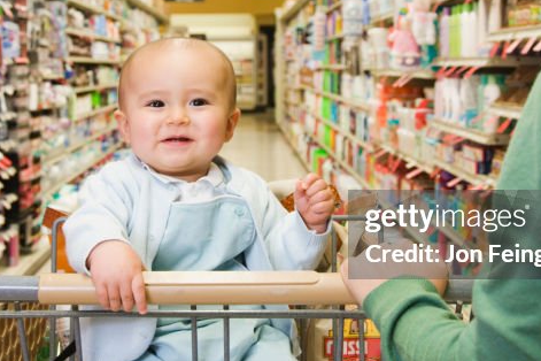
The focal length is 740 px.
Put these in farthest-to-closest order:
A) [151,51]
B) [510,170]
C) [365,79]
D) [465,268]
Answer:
[365,79] > [465,268] > [151,51] > [510,170]

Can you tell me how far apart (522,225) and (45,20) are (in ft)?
17.3

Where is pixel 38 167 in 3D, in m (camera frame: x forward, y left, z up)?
(5.29, 1.69, 0.10)

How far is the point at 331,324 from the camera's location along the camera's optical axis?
1538 millimetres

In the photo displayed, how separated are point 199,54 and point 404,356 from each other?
85cm

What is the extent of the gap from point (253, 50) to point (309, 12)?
12187 mm

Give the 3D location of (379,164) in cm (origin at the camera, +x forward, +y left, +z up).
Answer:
(528, -77, 12)

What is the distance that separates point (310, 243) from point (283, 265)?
93 mm

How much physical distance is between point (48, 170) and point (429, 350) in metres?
5.39

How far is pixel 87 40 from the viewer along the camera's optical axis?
26.0 feet

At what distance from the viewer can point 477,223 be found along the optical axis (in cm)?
98

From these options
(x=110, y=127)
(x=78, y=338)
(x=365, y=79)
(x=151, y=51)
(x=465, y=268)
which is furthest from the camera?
(x=110, y=127)

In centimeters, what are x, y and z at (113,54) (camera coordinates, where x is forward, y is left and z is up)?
(907, 198, 158)

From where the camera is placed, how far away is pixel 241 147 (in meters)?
13.0

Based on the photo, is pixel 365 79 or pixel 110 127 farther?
pixel 110 127

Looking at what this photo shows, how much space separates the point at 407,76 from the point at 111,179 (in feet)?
10.4

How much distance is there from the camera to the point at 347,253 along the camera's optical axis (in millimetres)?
1495

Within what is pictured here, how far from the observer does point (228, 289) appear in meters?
1.03

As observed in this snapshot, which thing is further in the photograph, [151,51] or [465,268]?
[465,268]

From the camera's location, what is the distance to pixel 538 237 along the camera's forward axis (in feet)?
2.22

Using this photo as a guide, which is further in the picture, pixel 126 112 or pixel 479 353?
pixel 126 112

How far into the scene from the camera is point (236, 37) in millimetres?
22691

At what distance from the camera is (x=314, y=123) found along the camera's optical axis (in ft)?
33.1
